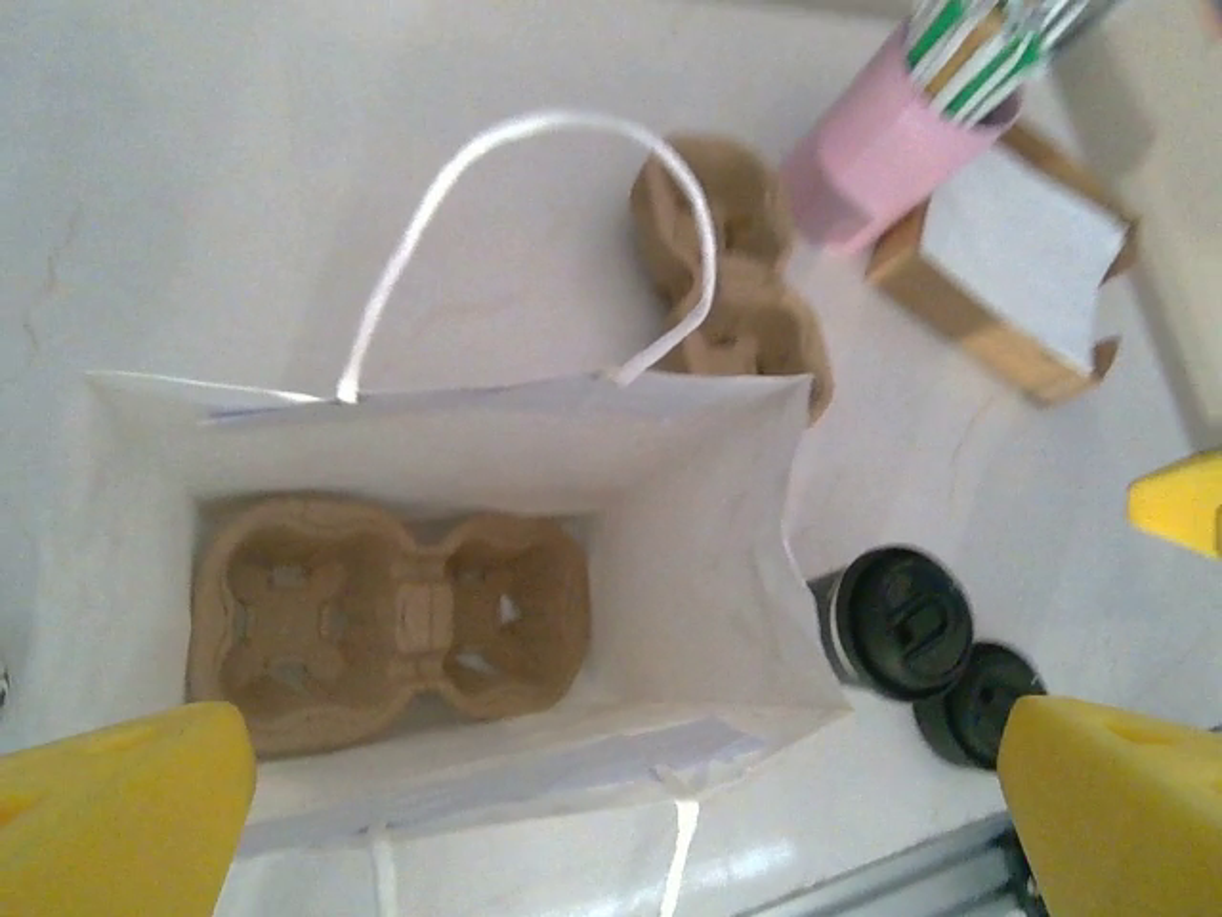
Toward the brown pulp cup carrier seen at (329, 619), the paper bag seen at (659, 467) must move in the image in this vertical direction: down.
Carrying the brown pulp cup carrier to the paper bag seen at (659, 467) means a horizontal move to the right in the frame.
